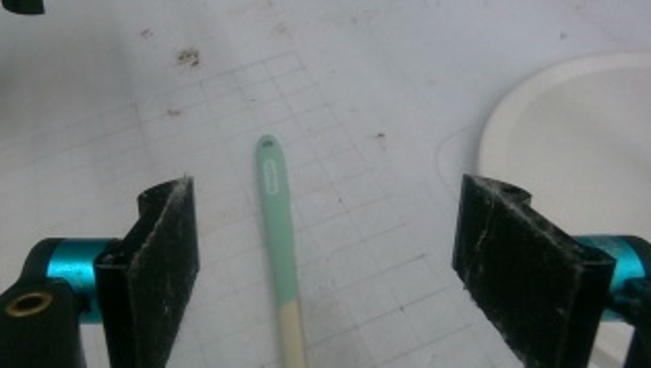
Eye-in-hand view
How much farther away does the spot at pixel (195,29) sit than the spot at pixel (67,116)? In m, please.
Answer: 0.048
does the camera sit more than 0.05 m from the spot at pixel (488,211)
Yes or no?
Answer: Yes.
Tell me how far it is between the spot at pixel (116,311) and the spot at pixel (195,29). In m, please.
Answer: 0.319
